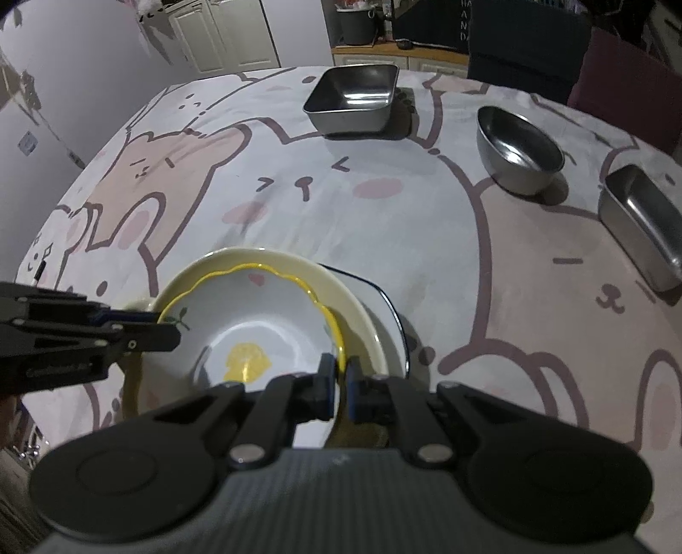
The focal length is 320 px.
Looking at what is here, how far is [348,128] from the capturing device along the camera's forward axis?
1.080 feet

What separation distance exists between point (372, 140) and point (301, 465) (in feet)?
1.150

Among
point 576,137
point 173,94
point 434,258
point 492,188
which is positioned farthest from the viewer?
point 173,94

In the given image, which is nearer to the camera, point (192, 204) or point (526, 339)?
point (526, 339)

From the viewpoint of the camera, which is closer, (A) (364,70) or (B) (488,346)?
(B) (488,346)

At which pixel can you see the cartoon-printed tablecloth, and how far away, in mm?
(384, 222), 279 mm

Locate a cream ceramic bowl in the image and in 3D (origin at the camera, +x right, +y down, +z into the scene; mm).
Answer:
[362, 315], at (11, 13, 157)

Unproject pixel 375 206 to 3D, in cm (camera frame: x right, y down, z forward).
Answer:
(3.2, -7.7, 28.8)

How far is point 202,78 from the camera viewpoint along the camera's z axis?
216.1 cm

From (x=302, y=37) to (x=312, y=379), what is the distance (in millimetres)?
2278

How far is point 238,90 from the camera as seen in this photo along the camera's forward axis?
1.538 feet

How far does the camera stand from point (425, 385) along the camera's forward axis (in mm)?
209

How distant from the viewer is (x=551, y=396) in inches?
7.30

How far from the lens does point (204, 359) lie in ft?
0.635

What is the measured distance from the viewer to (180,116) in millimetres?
467

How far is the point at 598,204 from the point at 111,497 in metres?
0.391

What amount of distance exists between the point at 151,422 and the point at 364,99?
443mm

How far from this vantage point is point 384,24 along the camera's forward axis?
1498 mm

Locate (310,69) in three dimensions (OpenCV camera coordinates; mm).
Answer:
(-54, -390, 462)
